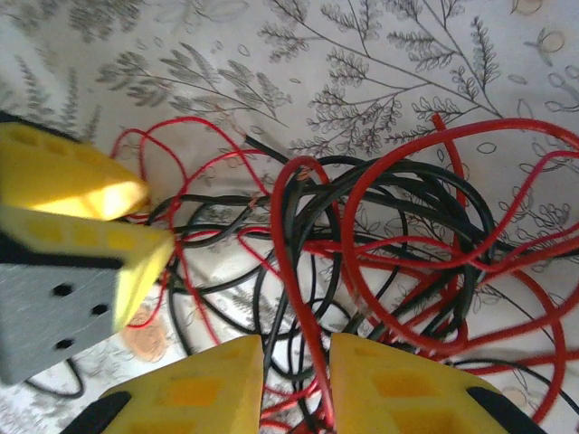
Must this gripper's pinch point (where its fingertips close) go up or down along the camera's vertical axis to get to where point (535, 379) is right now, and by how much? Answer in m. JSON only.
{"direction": "down", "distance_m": 0.026}

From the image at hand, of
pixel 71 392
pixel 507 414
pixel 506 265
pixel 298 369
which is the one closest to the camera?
pixel 507 414

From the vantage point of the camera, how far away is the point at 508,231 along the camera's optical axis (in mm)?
132

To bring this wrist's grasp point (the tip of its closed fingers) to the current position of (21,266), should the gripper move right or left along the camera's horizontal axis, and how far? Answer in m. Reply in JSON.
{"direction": "left", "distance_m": 0.071}

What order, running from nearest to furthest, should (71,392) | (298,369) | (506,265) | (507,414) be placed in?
(507,414)
(506,265)
(298,369)
(71,392)

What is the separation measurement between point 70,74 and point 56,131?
6.1 centimetres

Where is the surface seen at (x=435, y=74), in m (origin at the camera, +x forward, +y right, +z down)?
(0.136, 0.056, -0.055)

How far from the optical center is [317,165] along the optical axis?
0.135 meters

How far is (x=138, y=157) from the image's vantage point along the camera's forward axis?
18.2 cm

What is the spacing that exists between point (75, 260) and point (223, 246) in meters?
0.074

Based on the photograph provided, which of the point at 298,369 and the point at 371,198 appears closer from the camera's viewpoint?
the point at 371,198

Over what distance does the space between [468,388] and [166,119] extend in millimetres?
167

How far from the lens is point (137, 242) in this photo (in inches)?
5.04

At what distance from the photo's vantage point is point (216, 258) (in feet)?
0.564

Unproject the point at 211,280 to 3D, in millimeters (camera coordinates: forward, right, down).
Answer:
(174, -40, 31)

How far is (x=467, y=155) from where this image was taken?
0.443 ft

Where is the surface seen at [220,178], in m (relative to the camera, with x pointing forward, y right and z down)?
(0.168, -0.034, -0.018)

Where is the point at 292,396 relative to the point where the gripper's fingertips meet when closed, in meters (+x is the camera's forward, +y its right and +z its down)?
(0.063, -0.001, 0.044)

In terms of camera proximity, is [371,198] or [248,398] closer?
[248,398]

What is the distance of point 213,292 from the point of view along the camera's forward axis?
171 millimetres

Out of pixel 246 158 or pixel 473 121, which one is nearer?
pixel 473 121

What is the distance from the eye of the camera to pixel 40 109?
0.662 ft

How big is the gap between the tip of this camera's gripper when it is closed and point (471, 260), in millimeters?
67

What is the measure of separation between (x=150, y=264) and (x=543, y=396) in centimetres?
15.5

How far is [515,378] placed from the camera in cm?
13.5

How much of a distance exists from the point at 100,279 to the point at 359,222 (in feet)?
0.322

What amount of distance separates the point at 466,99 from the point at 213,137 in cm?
11.0
